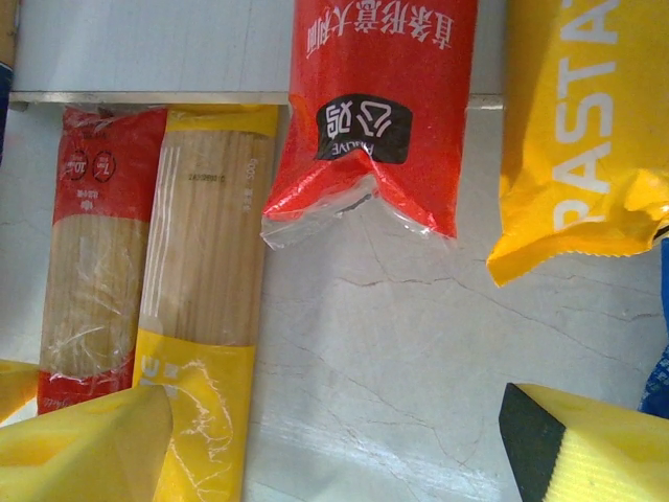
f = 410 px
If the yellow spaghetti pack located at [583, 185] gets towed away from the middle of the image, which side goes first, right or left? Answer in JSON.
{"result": "right"}

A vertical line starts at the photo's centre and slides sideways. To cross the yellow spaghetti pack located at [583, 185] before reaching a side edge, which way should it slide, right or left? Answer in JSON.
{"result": "right"}

